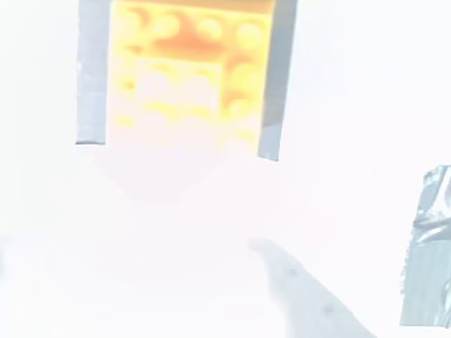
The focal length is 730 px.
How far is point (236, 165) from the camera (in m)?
0.175
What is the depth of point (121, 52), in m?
0.148
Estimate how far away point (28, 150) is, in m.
0.185
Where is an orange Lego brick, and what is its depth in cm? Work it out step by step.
Location: (187, 45)
Endpoints: (111, 61), (266, 71)
Span in the image = sqrt((266 - 111)^2 + (71 - 61)^2) = 155 px
Physical span: about 3.2 cm
Depth = focal length * physical span / span in the image = 730 * 3.2 / 155 = 15.1 cm
